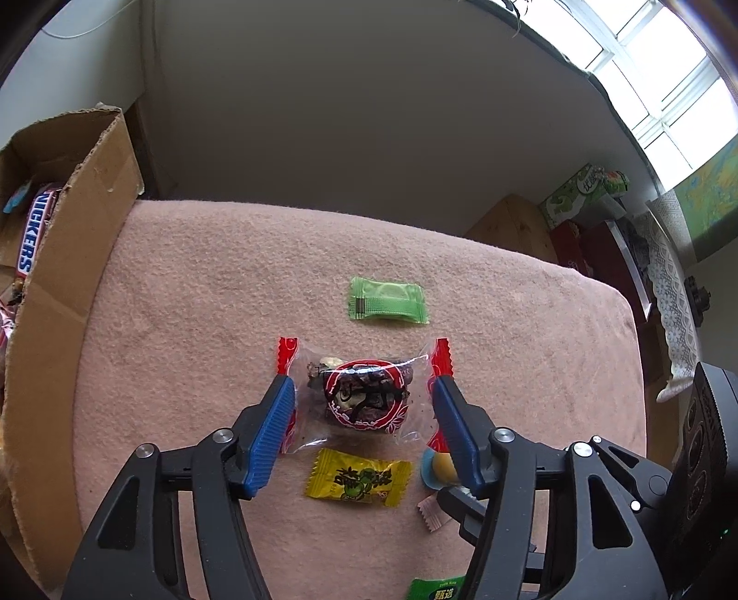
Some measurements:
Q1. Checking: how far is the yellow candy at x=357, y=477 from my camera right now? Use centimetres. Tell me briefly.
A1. Roughly 11.6 centimeters.

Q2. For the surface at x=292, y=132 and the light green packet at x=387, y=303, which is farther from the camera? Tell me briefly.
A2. The surface at x=292, y=132 is further away.

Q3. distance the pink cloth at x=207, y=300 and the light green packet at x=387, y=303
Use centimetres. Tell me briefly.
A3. roughly 9.7 centimeters

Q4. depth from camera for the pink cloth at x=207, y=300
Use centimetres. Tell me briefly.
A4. I'd say 12.9 centimeters.

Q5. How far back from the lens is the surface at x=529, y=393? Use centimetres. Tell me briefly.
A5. It's 17.7 centimeters away.

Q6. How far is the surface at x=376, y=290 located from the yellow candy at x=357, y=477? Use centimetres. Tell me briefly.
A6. They're about 10.0 centimeters apart.

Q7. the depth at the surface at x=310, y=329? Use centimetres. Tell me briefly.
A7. Close to 14.3 centimeters.

